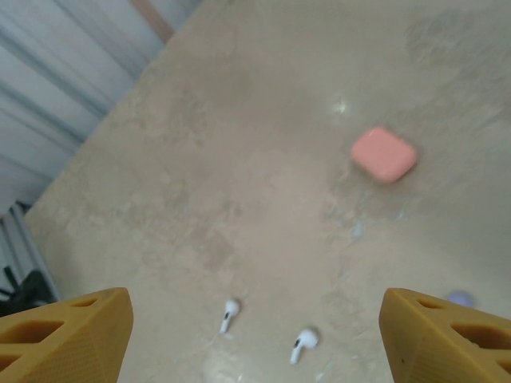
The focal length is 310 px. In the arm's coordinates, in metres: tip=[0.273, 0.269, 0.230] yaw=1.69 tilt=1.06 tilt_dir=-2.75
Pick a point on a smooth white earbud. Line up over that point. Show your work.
Smooth white earbud: at (307, 339)
Spot straight below the gripper: (369, 350)
Error right in the image ≈ -0.050 m
Error up in the image ≈ 0.010 m
Image right, in the arm's axes = (cos(yaw), sin(yaw)) = (cos(1.69), sin(1.69)) = (-0.119, 0.993)
Image up, in the arm's axes = (-sin(yaw), cos(yaw)) = (-0.993, -0.119)
Move = error right × image right + error up × image up = -0.050 × (-0.119, 0.993) + 0.010 × (-0.993, -0.119) = (-0.004, -0.051) m
New position = tip + move = (0.273, 0.269) + (-0.004, -0.051) = (0.269, 0.218) m
Length of the move = √((-0.004)² + (-0.051)²) = 0.051 m
Lined up before the move (within 0.02 m)? 0.051 ≥ 0.02, so no
